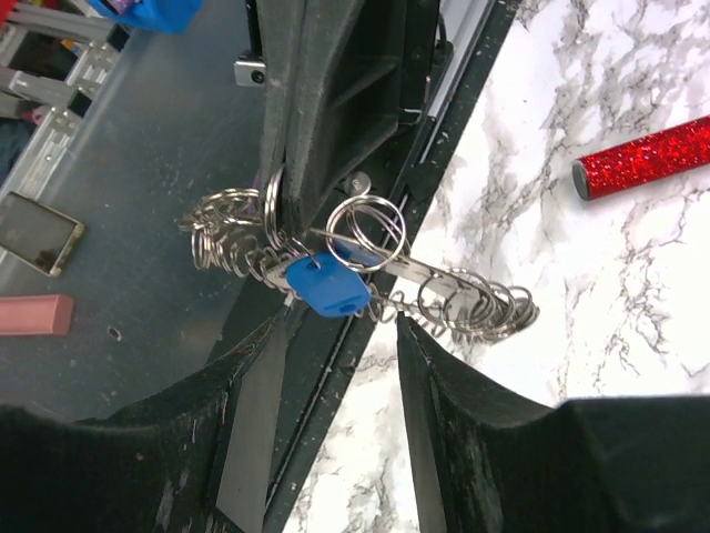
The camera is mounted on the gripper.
Question: State the position of the blue tag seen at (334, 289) relative to the fingertips of the gripper as x, y, z values in centimetres, with the camera axes being x right, y forward, z up.
Answer: (-0.1, -2.3, 1.4)

Question: Position of the glittery red tube w.r.t. the fingertips, camera axes x right, y forward, z up, in centimetres.
Answer: (26.1, 20.4, 11.5)

